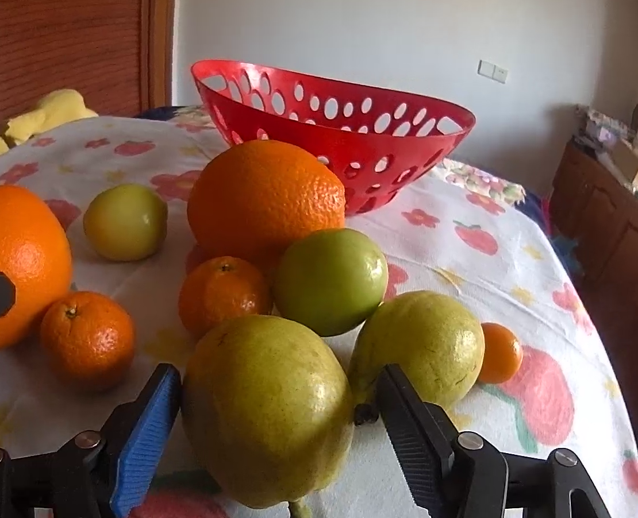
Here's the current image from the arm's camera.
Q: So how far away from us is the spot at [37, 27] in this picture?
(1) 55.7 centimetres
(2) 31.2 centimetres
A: (1)
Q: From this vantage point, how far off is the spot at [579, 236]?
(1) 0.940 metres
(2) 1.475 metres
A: (2)
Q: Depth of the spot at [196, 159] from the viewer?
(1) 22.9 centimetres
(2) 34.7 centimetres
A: (2)
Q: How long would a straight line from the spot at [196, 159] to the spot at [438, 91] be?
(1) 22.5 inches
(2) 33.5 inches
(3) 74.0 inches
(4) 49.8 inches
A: (3)
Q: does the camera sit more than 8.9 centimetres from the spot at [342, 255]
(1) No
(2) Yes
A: (2)
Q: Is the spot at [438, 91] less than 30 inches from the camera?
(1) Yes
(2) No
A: (2)
